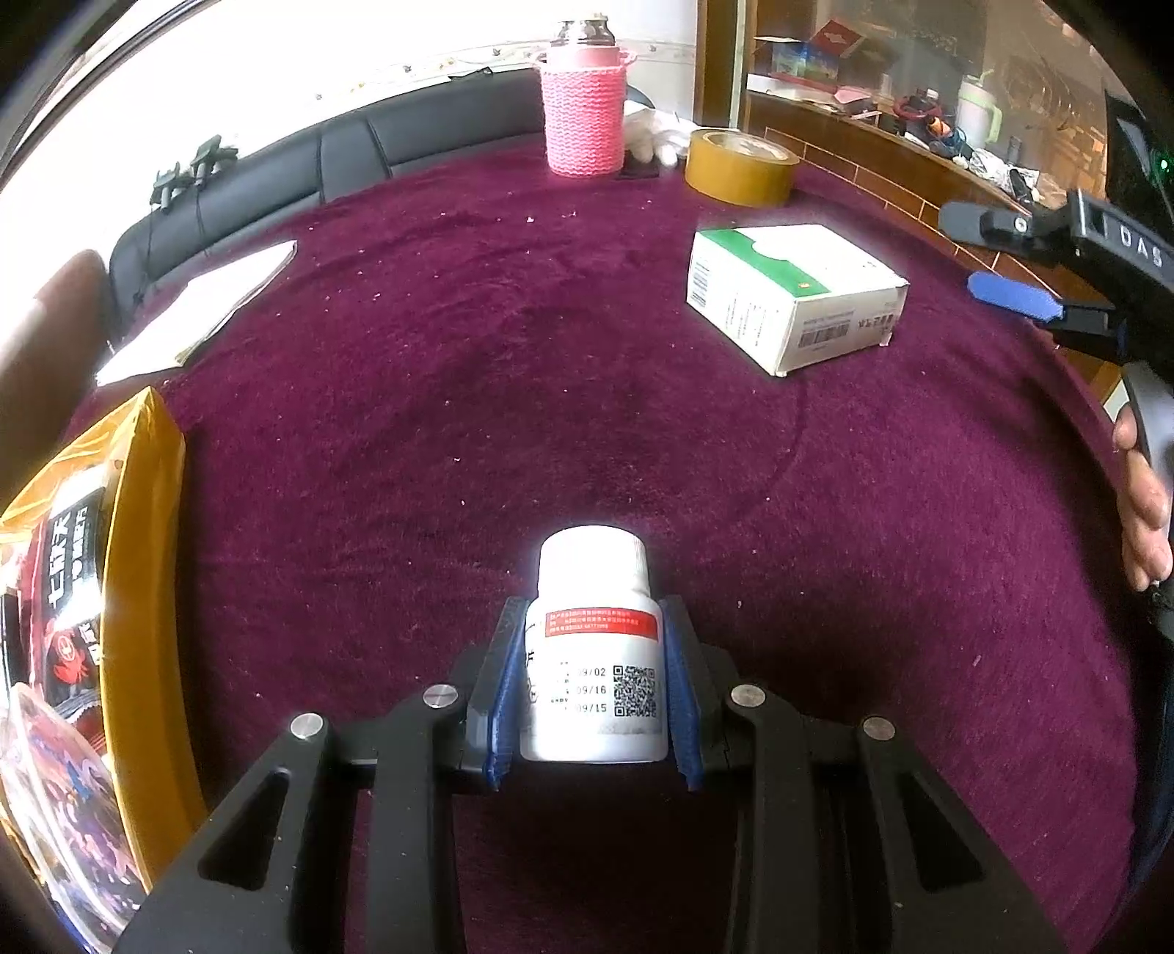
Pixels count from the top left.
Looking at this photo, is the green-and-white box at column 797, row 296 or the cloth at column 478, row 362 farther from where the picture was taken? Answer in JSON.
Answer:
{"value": "cloth"}
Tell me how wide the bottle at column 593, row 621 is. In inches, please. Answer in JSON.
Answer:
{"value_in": 1.1}
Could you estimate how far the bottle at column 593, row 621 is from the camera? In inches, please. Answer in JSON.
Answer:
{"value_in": 3.4}
